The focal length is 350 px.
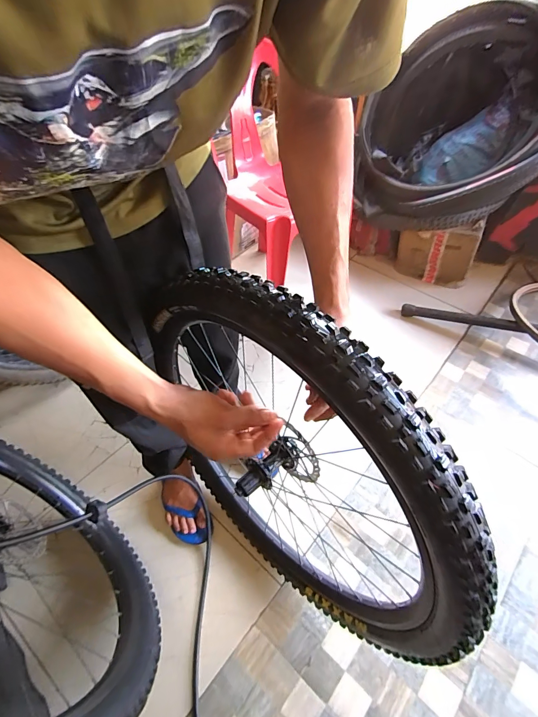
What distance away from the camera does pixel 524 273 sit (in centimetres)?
145.4

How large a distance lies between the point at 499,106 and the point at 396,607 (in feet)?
5.178

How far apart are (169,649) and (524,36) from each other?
1986 mm

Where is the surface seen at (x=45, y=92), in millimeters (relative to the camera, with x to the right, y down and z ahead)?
(-122, -145, 192)

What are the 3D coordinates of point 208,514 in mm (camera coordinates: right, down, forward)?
(-157, 402, 909)

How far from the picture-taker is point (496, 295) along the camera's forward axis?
144.1 centimetres

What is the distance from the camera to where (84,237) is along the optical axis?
0.469m

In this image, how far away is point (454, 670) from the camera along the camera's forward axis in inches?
28.75

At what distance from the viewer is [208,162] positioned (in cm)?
52.9

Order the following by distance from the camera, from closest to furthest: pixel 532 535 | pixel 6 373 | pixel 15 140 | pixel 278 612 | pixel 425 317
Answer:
pixel 15 140, pixel 278 612, pixel 532 535, pixel 6 373, pixel 425 317

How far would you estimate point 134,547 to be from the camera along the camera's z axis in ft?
2.896

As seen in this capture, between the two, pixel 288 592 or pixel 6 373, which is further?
pixel 6 373

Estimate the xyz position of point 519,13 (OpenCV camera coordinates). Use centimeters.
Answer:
(80.5, -110.9, 113.1)

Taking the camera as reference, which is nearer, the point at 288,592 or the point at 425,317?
the point at 288,592

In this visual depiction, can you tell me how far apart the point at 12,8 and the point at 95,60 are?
0.157 feet

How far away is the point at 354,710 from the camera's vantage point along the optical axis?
70.7 centimetres

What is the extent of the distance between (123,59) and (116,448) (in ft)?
3.396

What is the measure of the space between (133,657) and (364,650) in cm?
48.4

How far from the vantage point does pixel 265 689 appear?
0.723 m

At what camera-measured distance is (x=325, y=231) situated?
416 mm

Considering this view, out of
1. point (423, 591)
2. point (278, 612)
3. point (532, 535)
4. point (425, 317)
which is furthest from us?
point (425, 317)

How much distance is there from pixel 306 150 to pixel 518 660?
1.054m
